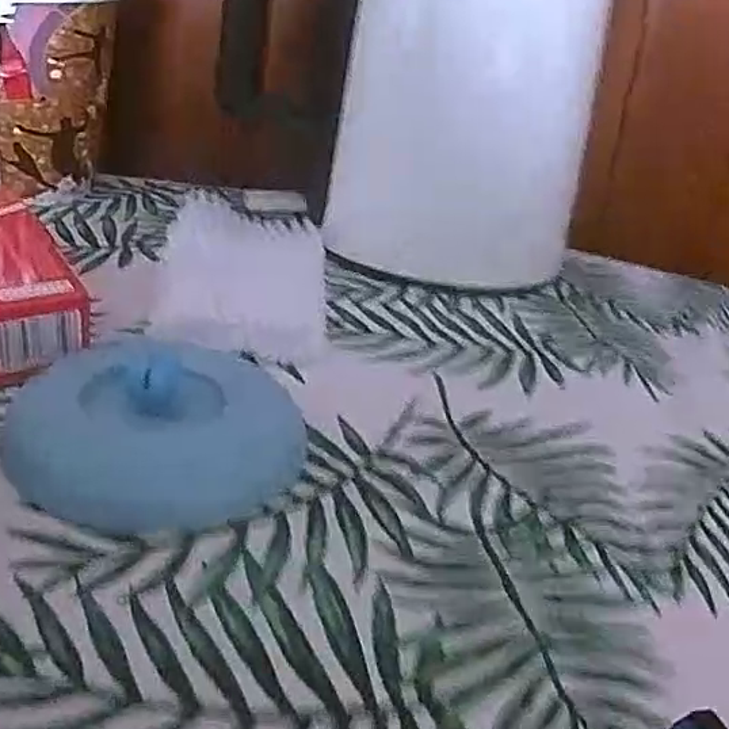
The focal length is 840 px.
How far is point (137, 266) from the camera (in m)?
0.384
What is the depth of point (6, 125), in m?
0.419
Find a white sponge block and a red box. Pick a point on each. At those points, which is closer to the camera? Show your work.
White sponge block: pixel (240, 277), depth ≈ 34.0 cm
Red box: pixel (29, 308), depth ≈ 27.2 cm
Depths: 27.2 < 34.0
Closer: red box
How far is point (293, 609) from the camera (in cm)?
21.1
